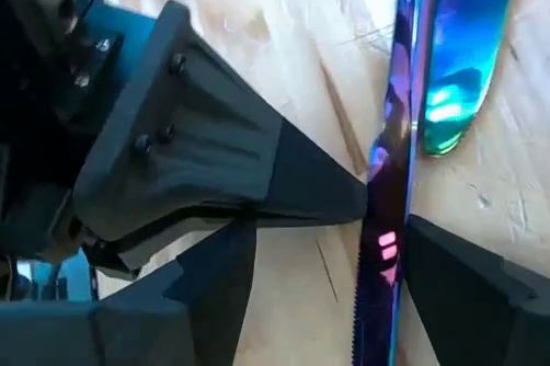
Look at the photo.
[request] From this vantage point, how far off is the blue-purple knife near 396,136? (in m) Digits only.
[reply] 0.103
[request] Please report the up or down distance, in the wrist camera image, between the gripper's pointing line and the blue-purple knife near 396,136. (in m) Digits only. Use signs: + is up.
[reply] 0.028
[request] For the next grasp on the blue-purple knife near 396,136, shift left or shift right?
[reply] right
